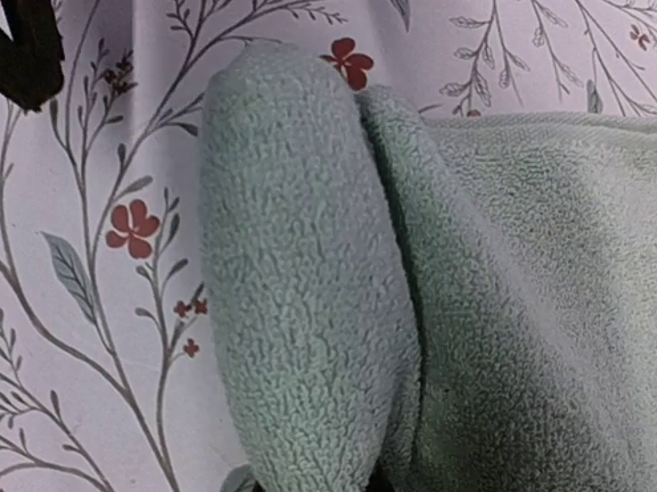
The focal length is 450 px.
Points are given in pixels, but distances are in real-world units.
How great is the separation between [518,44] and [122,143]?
0.133 metres

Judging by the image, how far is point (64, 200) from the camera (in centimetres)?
11.4

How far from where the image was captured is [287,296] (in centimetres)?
7.4

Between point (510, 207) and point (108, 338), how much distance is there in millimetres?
113

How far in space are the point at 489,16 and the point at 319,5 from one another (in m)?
0.060

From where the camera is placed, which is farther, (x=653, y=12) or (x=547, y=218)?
(x=653, y=12)

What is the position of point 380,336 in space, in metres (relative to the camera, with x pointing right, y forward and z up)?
(0.009, 0.077, -0.016)

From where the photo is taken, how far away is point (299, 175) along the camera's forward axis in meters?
0.076

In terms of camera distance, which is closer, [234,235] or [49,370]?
[234,235]

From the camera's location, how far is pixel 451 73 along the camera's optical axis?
0.432 ft

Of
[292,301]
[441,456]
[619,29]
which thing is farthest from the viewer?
[619,29]

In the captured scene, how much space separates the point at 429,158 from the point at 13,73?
0.103 metres

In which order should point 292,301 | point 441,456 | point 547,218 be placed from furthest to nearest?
1. point 547,218
2. point 441,456
3. point 292,301

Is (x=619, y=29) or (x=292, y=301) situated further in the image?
(x=619, y=29)

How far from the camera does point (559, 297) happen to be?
108 millimetres

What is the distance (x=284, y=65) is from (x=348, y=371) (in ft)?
0.184

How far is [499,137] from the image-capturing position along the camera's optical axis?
0.122 metres

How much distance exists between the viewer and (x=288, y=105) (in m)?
0.077

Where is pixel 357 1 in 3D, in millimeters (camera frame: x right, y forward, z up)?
(10, 134, 80)

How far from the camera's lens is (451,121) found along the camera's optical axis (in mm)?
126

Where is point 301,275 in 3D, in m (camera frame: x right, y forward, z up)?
(-0.004, 0.074, -0.005)

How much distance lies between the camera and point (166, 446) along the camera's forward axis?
4.11 inches

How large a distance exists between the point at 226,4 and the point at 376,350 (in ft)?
0.387
